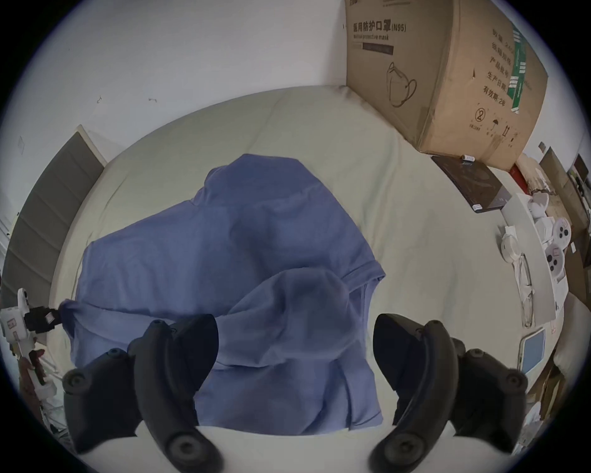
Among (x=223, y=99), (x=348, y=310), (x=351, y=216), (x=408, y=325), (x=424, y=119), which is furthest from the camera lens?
(x=223, y=99)

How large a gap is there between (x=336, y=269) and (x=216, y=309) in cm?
15.5

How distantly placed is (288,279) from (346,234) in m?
0.090

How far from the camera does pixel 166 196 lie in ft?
0.983

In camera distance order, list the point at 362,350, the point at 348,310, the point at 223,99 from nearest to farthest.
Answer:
the point at 362,350 < the point at 348,310 < the point at 223,99

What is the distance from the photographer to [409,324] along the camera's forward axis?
0.257 ft

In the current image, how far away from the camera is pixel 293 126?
1.233 ft

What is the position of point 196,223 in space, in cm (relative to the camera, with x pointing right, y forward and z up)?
(-15.6, 25.4, 2.0)

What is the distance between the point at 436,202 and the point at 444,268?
0.118 m

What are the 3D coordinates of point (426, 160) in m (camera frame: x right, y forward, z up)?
(0.278, 0.289, 0.161)

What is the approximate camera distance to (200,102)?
610mm

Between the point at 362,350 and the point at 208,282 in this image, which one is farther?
the point at 208,282

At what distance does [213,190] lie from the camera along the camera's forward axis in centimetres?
26.1

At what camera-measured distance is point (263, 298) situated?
19.0cm

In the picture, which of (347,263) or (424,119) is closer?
(347,263)

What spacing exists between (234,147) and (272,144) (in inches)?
3.58

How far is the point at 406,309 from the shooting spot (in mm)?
163

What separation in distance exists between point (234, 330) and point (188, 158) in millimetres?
406

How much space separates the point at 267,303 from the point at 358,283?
10.2 centimetres

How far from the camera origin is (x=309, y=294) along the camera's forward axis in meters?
0.197

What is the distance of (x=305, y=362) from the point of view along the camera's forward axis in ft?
0.513

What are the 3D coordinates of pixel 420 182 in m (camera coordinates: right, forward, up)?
(0.219, 0.255, 0.095)

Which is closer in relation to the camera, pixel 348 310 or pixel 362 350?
pixel 362 350
